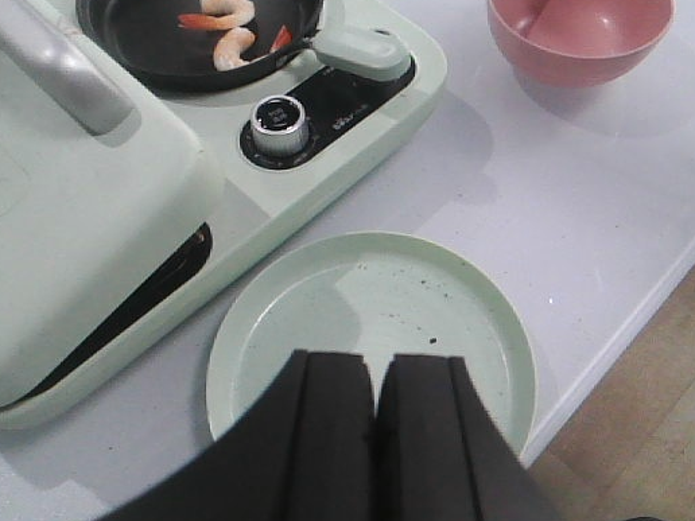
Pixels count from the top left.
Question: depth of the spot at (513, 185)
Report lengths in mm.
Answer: 465 millimeters.

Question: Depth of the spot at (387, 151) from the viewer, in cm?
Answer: 43.5 centimeters.

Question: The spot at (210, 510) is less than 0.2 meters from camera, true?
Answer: Yes.

